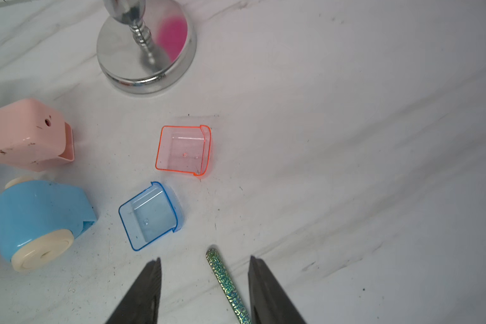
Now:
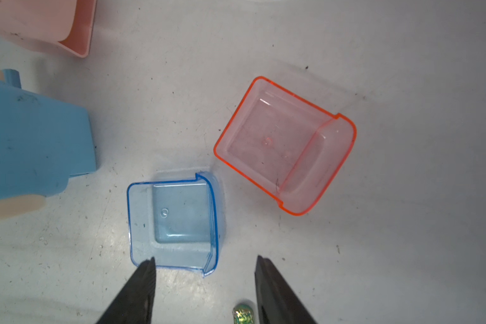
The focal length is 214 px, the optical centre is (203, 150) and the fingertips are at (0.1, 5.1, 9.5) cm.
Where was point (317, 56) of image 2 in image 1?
[191, 108]
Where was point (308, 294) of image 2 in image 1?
[239, 220]
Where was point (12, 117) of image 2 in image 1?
[50, 193]
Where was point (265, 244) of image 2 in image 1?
[206, 207]
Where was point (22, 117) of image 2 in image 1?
[54, 192]
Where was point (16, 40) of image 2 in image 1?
[33, 166]
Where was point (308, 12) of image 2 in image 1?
[179, 93]
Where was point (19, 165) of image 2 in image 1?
[59, 214]
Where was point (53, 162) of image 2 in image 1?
[73, 212]
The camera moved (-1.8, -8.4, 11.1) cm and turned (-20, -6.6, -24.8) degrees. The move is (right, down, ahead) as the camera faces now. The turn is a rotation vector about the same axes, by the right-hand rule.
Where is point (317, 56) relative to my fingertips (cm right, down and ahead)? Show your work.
Match in image 1: (191, 108)
Lens distortion: small
Corrected for the turn = (191, 108) rotated by (20, 6.6, 24.8) degrees = (255, 27)
Shift in x = 255 - 317 = -62 px
Pixels from centre = 255 - 203 = 52 px
Depth = (focal length × move right - pixels from centre × move ahead) / shift = (214 × (-1.8) - 52 × 11.1) / (-62) = (-385.2 - 577.2) / (-62) = -962.4 / (-62) = 15.5 cm
Right of the camera ≈ 8.3 cm
Down from the camera ≈ -6.4 cm
Offset = (right, down, depth) - fingertips = (8.3, -6.4, 15.5) - (0.1, 5.1, 9.5) = (8.2, -11.5, 6.0) cm
Would closing now pinch that exact spot? no
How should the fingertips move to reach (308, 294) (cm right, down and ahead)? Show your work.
Match in image 1: (239, 220)
Lens distortion: small
Corrected for the turn = (239, 220) rotated by (20, 6.6, 24.8) degrees = (245, 159)
Shift in y = 159 - 294 = -135 px
Pixels from centre = 159 - 150 = 9 px
Depth = (focal length × move down - pixels from centre × move ahead) / shift = (214 × (-8.4) - 9 × 11.1) / (-135) = (-1797.6 - 99.9) / (-135) = -1897.5 / (-135) = 14.1 cm
Right of the camera ≈ 6.9 cm
Down from the camera ≈ 8.9 cm
Offset = (right, down, depth) - fingertips = (6.9, 8.9, 14.1) - (0.1, 5.1, 9.5) = (6.8, 3.8, 4.6) cm
Would closing now pinch that exact spot? no
